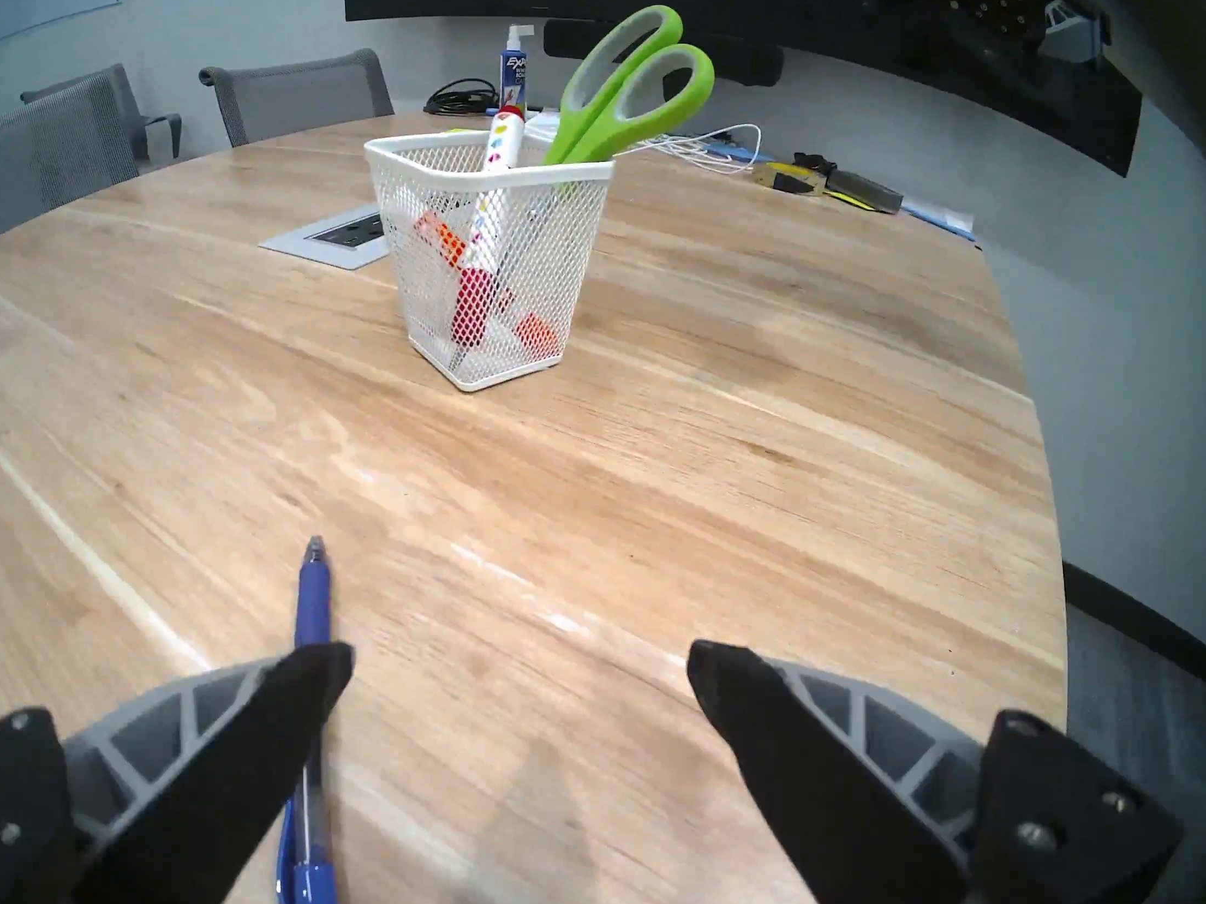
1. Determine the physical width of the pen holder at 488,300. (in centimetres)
Approximately 10.8 centimetres
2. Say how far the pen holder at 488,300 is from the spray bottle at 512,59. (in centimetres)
Approximately 103.2 centimetres
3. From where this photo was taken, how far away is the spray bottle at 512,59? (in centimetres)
Approximately 92.5 centimetres
